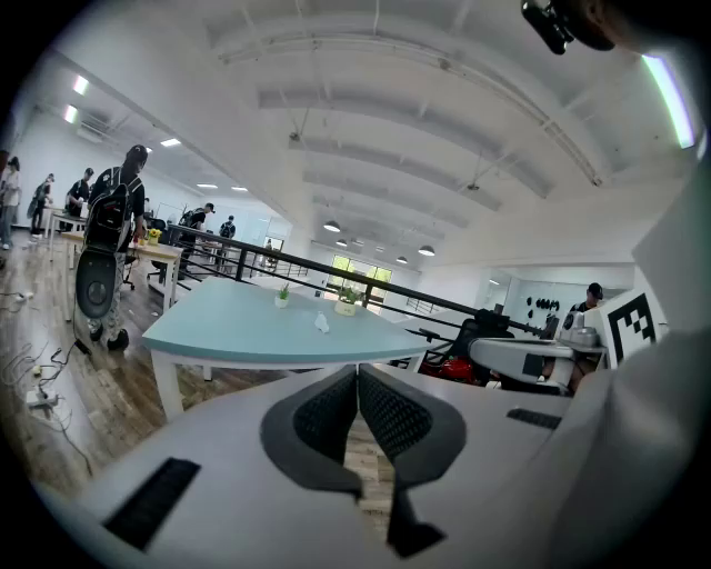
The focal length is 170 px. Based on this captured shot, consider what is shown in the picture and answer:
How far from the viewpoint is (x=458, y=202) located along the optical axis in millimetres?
3875

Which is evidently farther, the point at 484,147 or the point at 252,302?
the point at 484,147

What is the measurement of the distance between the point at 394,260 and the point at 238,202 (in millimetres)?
5886

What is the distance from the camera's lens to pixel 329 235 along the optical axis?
6.157 meters

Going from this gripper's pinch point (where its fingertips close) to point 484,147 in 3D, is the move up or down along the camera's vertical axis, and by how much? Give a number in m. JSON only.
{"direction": "up", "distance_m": 2.290}

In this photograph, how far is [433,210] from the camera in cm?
459.1

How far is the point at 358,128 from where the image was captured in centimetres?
251.9

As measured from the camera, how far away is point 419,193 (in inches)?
162.16

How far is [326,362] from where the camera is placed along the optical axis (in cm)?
52.1

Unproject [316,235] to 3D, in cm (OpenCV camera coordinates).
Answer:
(-153.8, -184.6, 610.2)

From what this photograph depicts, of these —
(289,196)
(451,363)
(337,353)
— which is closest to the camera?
(337,353)

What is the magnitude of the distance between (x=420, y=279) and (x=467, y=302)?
2.452 metres

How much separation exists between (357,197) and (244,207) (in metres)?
3.561

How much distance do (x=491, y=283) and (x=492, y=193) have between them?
2.733 m

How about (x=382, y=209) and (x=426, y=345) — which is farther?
(x=382, y=209)

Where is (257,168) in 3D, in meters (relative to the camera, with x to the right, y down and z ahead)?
(-2.043, -2.374, 2.757)

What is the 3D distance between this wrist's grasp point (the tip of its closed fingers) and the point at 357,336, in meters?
0.661

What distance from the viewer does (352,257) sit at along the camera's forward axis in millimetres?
6280

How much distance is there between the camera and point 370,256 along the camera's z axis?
6380mm

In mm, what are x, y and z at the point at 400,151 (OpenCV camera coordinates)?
(907, -2773, 2938)

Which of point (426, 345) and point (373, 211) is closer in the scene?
point (426, 345)

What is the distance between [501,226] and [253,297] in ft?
18.521

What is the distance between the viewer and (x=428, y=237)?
584.5 centimetres

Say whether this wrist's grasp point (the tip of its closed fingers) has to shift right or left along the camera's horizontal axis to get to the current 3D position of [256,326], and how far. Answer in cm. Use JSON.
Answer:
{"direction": "left", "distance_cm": 35.6}

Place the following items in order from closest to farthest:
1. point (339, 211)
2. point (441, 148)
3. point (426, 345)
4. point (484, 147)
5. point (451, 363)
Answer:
point (426, 345) < point (451, 363) < point (484, 147) < point (441, 148) < point (339, 211)

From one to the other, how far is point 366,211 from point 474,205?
336.5 centimetres

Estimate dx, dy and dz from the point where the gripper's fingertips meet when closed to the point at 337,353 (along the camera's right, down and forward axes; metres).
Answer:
(-0.074, 0.179, 0.423)
